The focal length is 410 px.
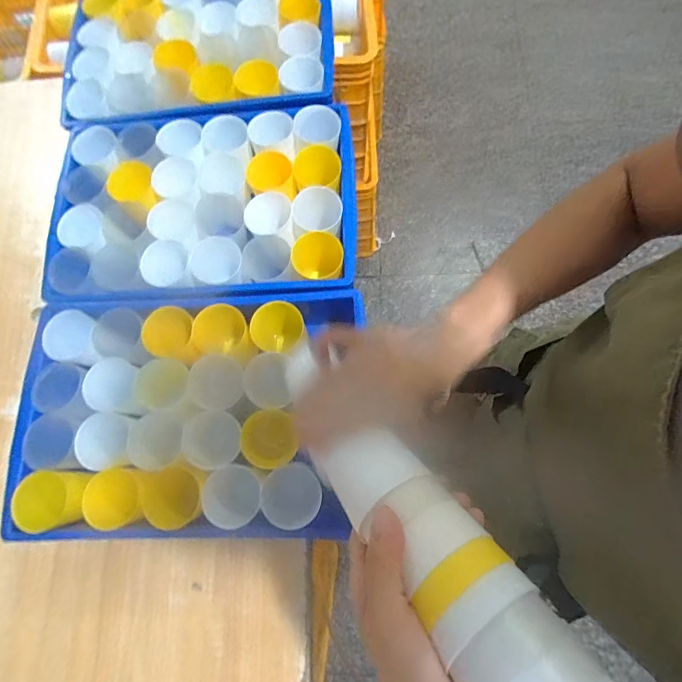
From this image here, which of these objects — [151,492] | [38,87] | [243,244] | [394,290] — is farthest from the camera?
[394,290]

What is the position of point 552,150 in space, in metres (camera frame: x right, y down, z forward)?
(0.759, -0.686, 1.466)

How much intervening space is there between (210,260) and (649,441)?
0.467 metres

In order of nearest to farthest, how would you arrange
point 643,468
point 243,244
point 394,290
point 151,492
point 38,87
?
1. point 643,468
2. point 151,492
3. point 243,244
4. point 38,87
5. point 394,290

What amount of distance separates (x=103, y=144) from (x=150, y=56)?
0.150 meters

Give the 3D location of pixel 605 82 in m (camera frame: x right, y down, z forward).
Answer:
(0.991, -0.968, 1.528)

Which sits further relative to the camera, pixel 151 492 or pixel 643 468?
pixel 151 492

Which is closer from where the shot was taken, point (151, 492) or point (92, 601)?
point (151, 492)

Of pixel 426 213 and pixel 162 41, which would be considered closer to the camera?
pixel 162 41

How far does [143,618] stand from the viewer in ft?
1.671

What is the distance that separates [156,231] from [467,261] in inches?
44.59

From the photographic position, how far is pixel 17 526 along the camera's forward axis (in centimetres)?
43.3

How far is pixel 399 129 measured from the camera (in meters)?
1.533

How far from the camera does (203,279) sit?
50.8 centimetres

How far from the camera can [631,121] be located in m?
1.471

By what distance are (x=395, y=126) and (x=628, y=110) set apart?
84.6cm

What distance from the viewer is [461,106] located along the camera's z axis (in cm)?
154.5

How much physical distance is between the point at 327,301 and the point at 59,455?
1.164 feet

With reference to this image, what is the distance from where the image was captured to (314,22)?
1.979 ft

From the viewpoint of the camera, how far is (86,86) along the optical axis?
0.589 metres

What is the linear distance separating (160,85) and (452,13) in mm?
1604

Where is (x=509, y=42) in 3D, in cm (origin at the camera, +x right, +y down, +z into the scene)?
(67.6, -119.8, 163.6)

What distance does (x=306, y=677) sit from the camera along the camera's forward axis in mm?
477
